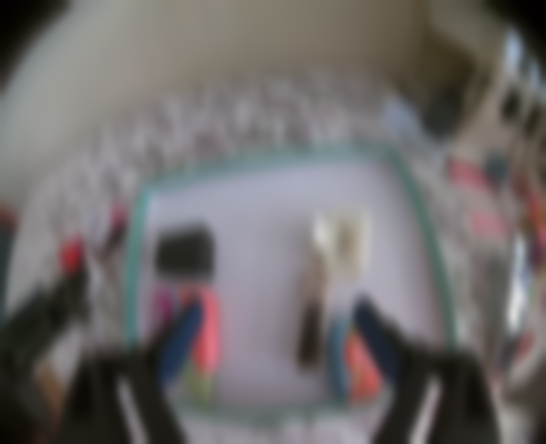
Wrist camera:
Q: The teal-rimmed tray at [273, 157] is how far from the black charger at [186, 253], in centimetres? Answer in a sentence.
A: I get 12 centimeters.
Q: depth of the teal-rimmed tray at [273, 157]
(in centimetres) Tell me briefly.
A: Estimated at 20 centimeters.
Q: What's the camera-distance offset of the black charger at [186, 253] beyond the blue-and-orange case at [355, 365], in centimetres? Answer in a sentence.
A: Depth difference is 4 centimeters.
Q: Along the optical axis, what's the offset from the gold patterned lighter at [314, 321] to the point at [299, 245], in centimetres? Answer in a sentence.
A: I'd say 4 centimeters.
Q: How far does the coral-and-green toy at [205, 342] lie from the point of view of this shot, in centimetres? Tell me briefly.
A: Close to 15 centimeters.
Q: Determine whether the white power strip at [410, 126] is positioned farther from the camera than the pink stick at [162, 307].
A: yes
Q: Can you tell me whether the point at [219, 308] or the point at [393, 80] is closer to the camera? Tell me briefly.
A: Looks like the point at [219, 308].
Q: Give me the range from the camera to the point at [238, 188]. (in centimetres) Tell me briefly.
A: Maybe 22 centimeters.
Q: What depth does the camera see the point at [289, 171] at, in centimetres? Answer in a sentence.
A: I'd say 22 centimeters.
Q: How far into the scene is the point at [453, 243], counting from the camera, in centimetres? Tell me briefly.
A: Roughly 18 centimeters.
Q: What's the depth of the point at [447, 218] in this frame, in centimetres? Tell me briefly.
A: Roughly 19 centimeters from the viewpoint.
